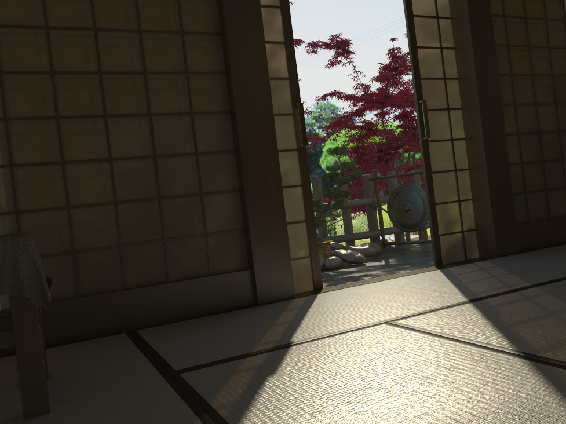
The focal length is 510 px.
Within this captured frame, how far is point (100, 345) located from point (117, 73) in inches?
60.1

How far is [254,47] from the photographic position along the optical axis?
326cm

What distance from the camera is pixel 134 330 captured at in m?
2.84

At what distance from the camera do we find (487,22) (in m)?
4.14

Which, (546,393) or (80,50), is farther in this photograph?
(80,50)

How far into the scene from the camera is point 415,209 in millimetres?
6094

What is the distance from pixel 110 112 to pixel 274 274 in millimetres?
1382

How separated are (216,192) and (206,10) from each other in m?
1.15

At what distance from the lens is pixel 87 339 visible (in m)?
2.80

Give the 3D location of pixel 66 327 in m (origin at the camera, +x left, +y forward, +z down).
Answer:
(1.17, 2.76, 0.62)

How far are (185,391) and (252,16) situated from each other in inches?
94.8

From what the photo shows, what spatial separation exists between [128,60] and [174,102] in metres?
0.35

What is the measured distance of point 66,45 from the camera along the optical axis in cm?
287

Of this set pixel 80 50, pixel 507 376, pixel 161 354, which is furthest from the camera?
pixel 80 50

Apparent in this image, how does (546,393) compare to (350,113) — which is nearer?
(546,393)

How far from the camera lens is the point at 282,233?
328 cm

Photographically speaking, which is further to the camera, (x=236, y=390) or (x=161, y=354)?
(x=161, y=354)

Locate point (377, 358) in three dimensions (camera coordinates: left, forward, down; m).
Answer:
(-0.34, 1.83, 0.52)

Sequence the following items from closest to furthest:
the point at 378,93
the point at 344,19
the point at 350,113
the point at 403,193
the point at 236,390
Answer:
the point at 236,390 → the point at 403,193 → the point at 378,93 → the point at 350,113 → the point at 344,19

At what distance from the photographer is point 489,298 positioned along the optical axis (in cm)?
262

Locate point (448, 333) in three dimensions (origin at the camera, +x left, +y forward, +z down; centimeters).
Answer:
(-66, 205, 48)

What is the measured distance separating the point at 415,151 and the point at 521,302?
595 cm

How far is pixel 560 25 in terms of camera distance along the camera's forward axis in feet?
15.3
